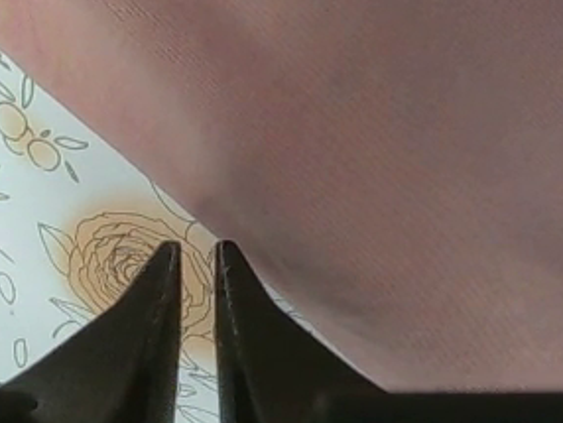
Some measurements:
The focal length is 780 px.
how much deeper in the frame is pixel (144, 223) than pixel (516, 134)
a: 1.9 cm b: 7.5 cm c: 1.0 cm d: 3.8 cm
d
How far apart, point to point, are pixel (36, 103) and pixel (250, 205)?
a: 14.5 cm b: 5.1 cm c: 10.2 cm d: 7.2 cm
b
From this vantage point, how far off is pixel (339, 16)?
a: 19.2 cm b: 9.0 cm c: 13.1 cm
c
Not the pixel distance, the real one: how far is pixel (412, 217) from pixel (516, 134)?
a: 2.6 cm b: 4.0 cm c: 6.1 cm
a
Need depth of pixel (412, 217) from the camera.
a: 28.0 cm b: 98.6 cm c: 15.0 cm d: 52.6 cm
c
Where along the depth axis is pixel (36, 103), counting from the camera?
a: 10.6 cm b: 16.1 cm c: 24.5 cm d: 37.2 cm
b
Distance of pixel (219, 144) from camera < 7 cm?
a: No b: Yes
a
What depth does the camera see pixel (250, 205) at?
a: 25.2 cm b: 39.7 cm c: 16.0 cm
c
